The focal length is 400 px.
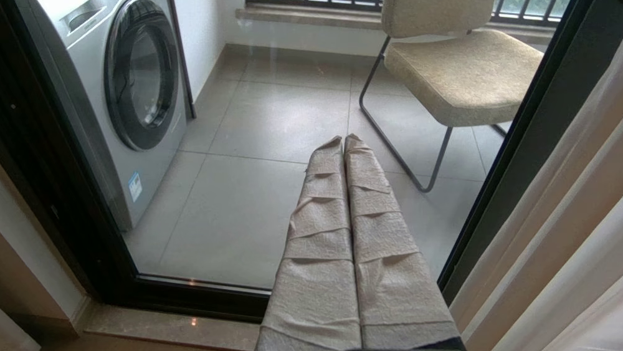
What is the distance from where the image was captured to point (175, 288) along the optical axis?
114.1 centimetres

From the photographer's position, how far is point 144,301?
3.820 ft

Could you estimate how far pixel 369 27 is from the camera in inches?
78.52

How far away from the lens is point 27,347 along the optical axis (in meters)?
1.049

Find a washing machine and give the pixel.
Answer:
(108, 67)
